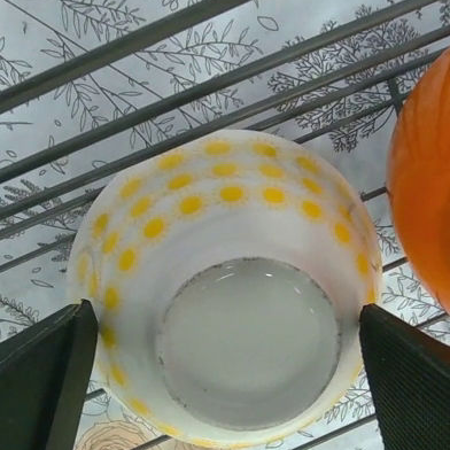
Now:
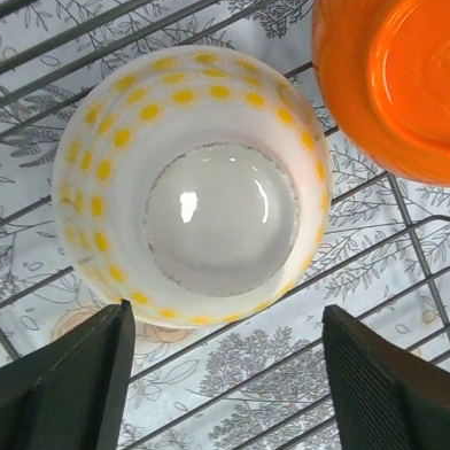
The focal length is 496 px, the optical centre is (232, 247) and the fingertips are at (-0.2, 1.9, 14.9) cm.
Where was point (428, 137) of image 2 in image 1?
out of view
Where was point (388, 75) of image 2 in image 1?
out of view
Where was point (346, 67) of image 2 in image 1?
[430, 224]
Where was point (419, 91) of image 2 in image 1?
out of view
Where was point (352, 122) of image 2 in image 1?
[430, 278]
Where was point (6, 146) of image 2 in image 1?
[48, 250]
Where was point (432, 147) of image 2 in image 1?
out of view
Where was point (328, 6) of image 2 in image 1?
[415, 138]
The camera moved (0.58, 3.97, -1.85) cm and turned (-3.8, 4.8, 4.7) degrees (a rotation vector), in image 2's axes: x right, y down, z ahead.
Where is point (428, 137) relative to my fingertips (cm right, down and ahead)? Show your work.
In image 1: out of view, so can't triangulate
Depth ≈ 15.7 cm
Right of the camera = (x - centre x) × depth / focal length = (428 - 232) × 15.7 / 496 = 6.2 cm
Down from the camera = (y - centre y) × depth / focal length = (137 - 247) × 15.7 / 496 = -3.5 cm
From the fingertips = (right, down, depth) - fingertips = (6.2, -3.5, 15.7) - (-0.2, 1.9, 14.9) = (6.4, -5.4, 0.8) cm
Between the fingers? no
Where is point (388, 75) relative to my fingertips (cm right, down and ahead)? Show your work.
In image 1: out of view, so can't triangulate
Depth ≈ 15.1 cm
Right of the camera = (x - centre x) × depth / focal length = (388 - 232) × 15.1 / 496 = 4.7 cm
Down from the camera = (y - centre y) × depth / focal length = (75 - 247) × 15.1 / 496 = -5.2 cm
From the fingertips = (right, down, depth) - fingertips = (4.7, -5.2, 15.1) - (-0.2, 1.9, 14.9) = (4.9, -7.1, 0.2) cm
Between the fingers? no
